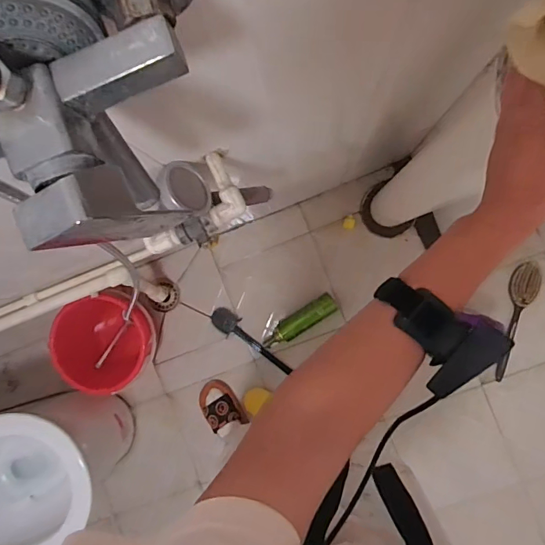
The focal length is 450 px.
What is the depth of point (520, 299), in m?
1.303
